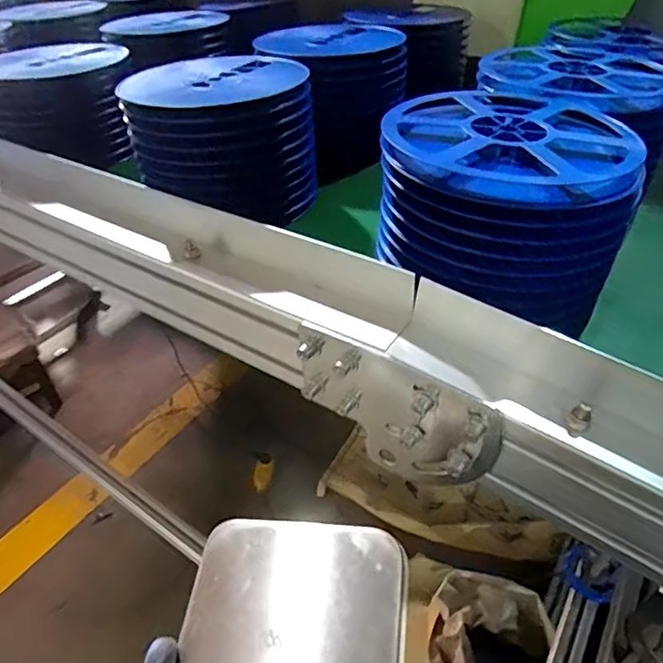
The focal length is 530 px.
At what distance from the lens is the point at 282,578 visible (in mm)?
358

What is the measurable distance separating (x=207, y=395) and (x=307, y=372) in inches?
61.85

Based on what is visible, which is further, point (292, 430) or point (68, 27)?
point (292, 430)

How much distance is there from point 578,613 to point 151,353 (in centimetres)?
165.7

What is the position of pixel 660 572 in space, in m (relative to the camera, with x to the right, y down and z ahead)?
(0.223, 0.163, 0.360)

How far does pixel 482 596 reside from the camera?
1.030 m

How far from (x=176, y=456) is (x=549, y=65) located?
1.531 m

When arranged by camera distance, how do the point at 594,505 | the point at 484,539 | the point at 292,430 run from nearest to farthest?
1. the point at 594,505
2. the point at 484,539
3. the point at 292,430

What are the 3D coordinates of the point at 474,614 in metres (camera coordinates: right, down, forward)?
(0.264, 0.523, 0.981)

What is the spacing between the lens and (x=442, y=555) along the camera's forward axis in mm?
1477

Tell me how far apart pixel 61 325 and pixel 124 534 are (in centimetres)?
102.9

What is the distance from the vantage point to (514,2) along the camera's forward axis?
833mm

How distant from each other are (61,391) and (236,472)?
78.4 centimetres

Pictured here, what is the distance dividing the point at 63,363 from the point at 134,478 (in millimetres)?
605

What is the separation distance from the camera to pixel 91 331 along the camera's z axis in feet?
7.206

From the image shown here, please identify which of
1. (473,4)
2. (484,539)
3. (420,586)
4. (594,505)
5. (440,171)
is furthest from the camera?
(484,539)

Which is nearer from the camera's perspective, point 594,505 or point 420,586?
point 594,505

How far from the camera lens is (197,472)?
1679 mm

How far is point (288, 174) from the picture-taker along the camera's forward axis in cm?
49.9

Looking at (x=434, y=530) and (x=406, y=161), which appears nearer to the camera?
(x=406, y=161)

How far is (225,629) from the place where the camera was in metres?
0.351

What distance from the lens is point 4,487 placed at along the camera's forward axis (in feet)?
5.105

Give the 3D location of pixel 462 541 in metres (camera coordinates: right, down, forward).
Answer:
(0.366, 0.587, 1.487)
